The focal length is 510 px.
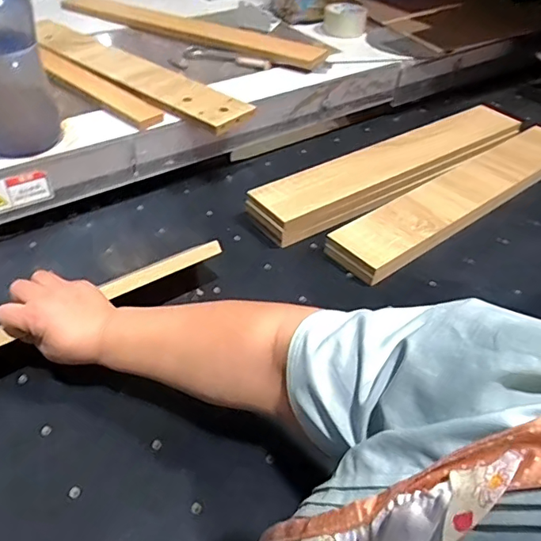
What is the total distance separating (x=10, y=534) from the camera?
0.42 meters

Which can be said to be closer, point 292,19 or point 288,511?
point 288,511

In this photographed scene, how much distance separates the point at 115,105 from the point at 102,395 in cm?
45.4

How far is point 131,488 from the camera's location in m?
0.46

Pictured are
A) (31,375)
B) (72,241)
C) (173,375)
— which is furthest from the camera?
(72,241)

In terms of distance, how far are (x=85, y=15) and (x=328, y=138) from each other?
605 millimetres

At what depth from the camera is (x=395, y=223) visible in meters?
0.74

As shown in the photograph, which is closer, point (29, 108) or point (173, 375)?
point (173, 375)

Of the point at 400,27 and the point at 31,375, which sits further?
the point at 400,27

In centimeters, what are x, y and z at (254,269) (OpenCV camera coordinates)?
(-2.2, -0.1, 69.7)

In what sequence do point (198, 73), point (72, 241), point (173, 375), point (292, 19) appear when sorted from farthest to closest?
point (292, 19) → point (198, 73) → point (72, 241) → point (173, 375)

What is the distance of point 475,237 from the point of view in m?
0.78

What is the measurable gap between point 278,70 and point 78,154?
1.413 ft

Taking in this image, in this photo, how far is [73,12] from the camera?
1.11 meters

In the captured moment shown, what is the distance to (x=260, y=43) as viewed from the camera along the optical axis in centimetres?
96.7

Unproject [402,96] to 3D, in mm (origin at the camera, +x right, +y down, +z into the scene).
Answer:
(281, -371, 1090)

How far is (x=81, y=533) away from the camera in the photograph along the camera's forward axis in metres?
0.42

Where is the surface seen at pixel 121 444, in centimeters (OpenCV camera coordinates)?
(-14.5, 17.0, 48.8)

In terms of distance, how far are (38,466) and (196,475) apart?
0.485 ft

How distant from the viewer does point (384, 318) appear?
335 millimetres

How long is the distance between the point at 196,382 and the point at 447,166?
0.64 metres

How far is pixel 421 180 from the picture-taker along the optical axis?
857mm

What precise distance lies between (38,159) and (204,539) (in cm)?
52.9
